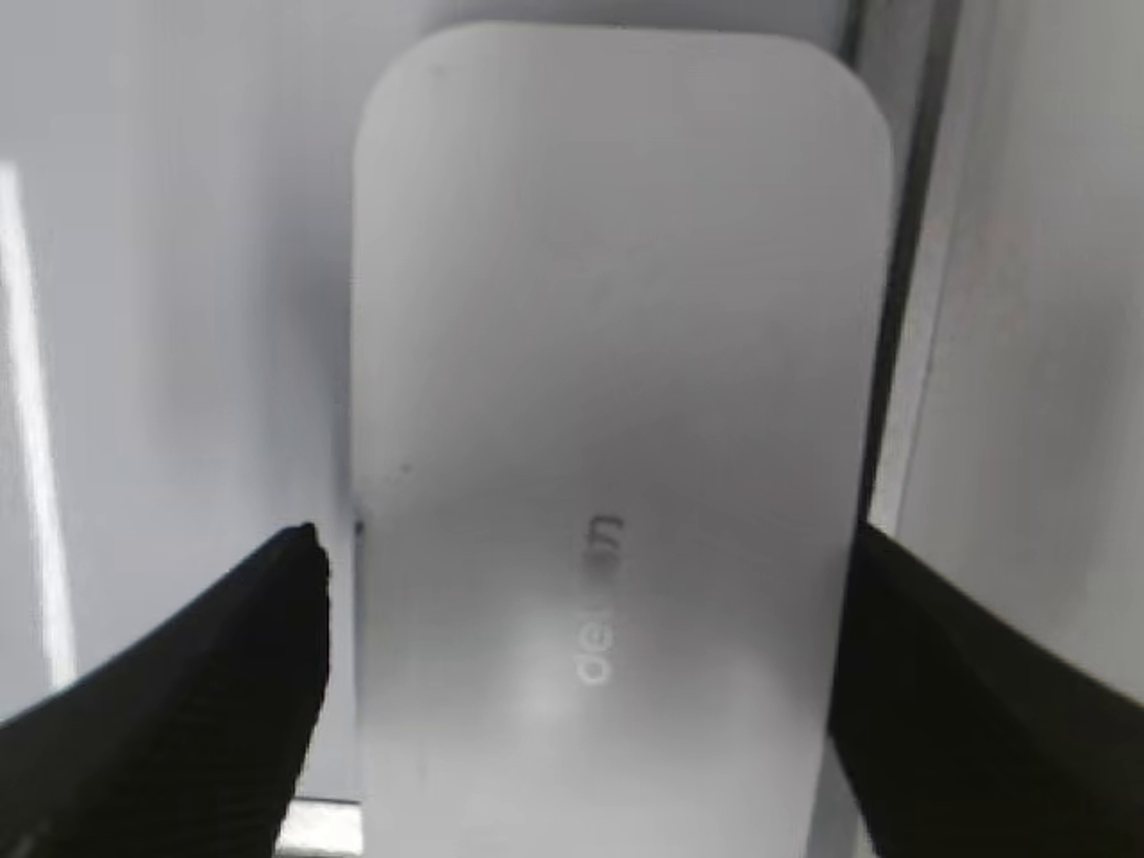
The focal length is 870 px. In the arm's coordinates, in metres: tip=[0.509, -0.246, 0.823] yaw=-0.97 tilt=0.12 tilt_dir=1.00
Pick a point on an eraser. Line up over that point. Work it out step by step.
Eraser: pixel (617, 449)
Going straight down, the gripper lands at: (567, 580)
Error right in the picture ≈ 0.007 m
Error up in the picture ≈ 0.022 m
Picture right, in the arm's axes = (cos(yaw), sin(yaw)) = (cos(-0.97), sin(-0.97)) = (0.565, -0.825)
Picture up, in the arm's axes = (-sin(yaw), cos(yaw)) = (0.825, 0.565)
Move = error right * picture right + error up * picture up = 0.007 * (0.565, -0.825) + 0.022 * (0.825, 0.565) = (0.022, 0.007) m
New position = tip + move = (0.509, -0.246) + (0.022, 0.007) = (0.531, -0.239) m
Distance to move = sqrt(0.022^2 + 0.007^2) = 0.023 m
Already lined up (within 0.02 m)? 0.023 >= 0.02, so no
